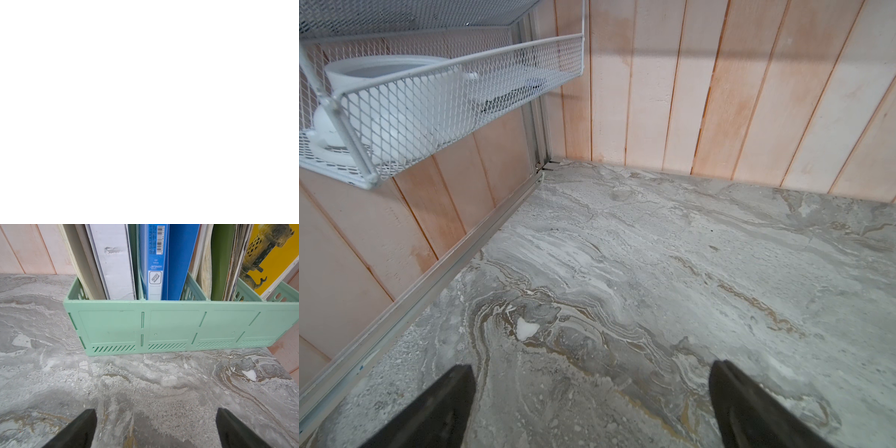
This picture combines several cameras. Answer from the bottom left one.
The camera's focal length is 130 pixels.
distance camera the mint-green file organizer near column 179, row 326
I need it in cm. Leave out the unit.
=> 18.1
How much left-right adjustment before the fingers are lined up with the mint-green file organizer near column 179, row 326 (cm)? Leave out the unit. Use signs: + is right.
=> 3.0
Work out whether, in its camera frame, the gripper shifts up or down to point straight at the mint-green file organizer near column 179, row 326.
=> up
